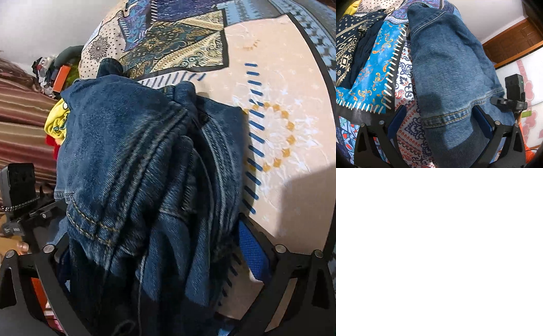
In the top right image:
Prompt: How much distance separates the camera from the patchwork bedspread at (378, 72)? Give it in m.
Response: Its depth is about 0.10 m.

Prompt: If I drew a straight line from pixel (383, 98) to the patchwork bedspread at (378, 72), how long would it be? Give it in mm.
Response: Around 44 mm.

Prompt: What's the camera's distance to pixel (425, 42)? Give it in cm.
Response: About 10 cm.

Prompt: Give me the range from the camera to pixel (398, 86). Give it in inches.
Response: Estimated at 4 in.

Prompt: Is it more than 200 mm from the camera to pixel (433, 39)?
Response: No.

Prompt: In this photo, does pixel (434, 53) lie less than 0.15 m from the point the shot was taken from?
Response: Yes.

